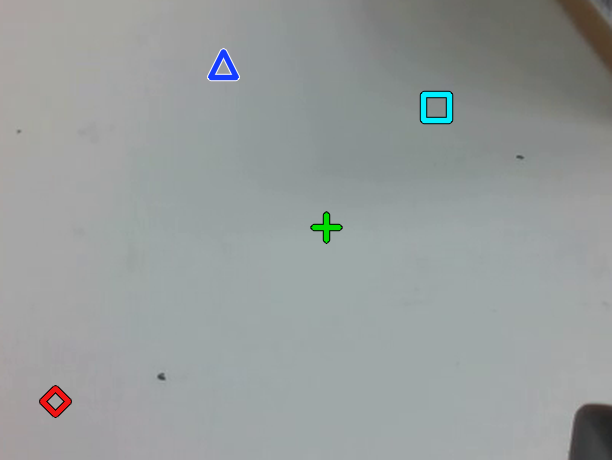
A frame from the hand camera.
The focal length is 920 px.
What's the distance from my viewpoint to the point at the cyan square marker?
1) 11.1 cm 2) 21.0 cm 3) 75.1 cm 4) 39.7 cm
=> 4
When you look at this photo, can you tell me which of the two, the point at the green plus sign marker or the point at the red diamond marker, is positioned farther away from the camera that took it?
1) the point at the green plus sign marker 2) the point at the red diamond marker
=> 1
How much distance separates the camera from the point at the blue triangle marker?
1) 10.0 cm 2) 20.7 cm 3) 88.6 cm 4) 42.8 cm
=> 4
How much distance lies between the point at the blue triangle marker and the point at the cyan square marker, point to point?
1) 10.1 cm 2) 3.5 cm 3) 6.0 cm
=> 1
